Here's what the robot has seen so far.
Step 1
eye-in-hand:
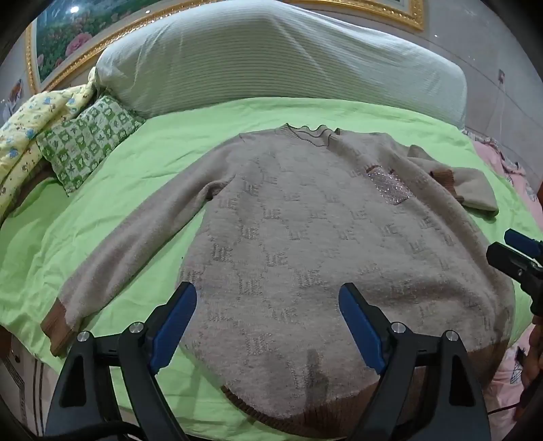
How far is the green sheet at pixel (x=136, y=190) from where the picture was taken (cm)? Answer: around 35.0 cm
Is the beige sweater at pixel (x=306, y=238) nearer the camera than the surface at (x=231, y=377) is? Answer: no
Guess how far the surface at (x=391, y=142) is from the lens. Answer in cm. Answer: around 35.0 cm
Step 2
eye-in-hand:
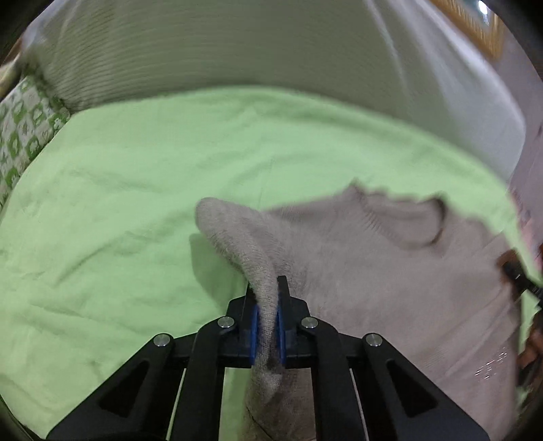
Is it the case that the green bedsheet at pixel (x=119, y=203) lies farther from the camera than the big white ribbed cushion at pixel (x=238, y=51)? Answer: no
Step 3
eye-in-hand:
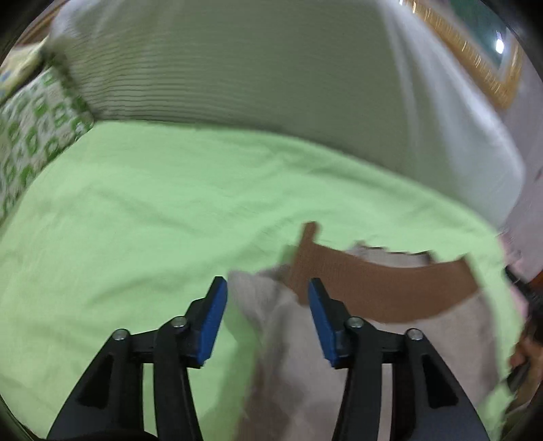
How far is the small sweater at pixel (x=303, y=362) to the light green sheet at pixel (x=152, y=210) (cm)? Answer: around 20.9 cm
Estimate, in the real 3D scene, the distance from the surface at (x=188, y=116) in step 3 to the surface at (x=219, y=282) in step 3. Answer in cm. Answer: around 31.0 cm
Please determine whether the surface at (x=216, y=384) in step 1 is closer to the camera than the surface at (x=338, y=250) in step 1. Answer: yes
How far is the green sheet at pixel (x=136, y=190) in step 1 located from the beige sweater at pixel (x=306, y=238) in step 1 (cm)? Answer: around 33.3 cm
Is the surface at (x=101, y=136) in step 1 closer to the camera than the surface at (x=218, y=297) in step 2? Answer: no
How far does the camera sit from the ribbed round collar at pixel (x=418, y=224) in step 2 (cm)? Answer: around 19.5 cm
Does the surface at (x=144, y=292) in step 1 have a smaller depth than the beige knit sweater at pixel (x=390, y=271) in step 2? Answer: no
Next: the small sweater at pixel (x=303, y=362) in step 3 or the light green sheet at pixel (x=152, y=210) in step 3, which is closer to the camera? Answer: the small sweater
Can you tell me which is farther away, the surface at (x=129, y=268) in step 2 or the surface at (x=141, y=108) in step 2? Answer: the surface at (x=141, y=108) in step 2
